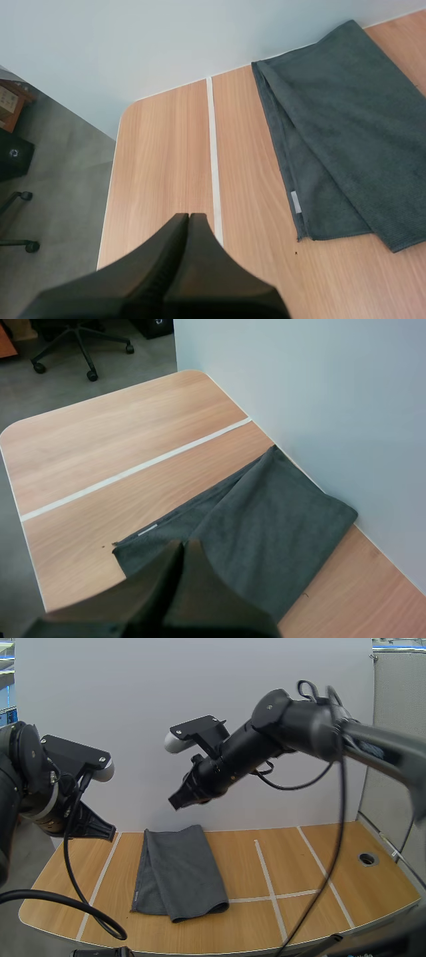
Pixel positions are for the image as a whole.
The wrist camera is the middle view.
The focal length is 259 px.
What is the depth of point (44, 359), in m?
1.717
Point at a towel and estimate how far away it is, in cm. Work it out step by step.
Location: (266, 525)
Edge pixels: (188, 501), (301, 593)
Span in the image = sqrt((301 - 188)^2 + (593 - 501)^2) = 146 px
Real span ≈ 21.9 cm
Depth = focal length * real span / span in the image = 259 * 21.9 / 146 = 38.8 cm
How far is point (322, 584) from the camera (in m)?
0.373
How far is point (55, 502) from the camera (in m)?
0.410
